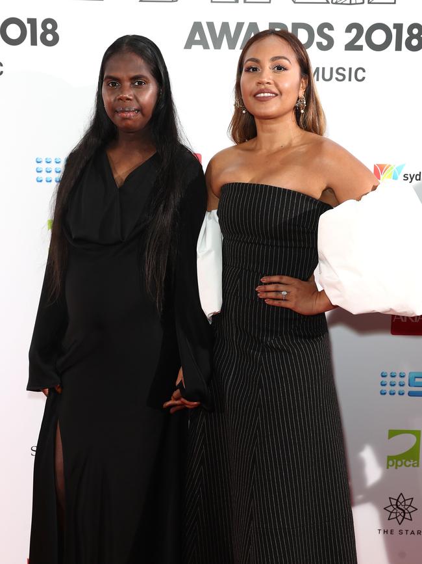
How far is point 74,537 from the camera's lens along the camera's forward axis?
1820 mm

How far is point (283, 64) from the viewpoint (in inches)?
66.6

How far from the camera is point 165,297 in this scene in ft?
5.74

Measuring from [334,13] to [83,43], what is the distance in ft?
2.94

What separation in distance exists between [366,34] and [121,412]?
155 centimetres

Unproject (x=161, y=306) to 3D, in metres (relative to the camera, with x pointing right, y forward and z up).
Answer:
(-0.14, 1.72, -0.07)

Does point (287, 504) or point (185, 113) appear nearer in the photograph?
point (287, 504)

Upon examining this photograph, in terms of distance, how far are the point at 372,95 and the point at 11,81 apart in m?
1.32

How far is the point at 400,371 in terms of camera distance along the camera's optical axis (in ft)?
7.73

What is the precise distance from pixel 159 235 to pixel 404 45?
1.20 metres

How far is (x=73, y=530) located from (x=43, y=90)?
1.51 meters

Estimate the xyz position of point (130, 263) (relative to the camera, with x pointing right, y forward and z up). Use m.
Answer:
(-0.23, 1.69, 0.05)

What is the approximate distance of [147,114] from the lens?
1.71m

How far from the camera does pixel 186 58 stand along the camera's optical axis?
2182mm

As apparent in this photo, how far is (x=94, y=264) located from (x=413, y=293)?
0.88 metres

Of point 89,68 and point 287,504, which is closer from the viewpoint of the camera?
point 287,504

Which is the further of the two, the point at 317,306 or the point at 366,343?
the point at 366,343

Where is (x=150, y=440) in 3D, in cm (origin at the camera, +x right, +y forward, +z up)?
(-18, 180, -47)

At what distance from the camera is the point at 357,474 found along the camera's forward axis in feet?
7.91

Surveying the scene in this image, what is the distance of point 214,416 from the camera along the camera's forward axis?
5.96 ft

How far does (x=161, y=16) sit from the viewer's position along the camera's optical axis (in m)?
2.14
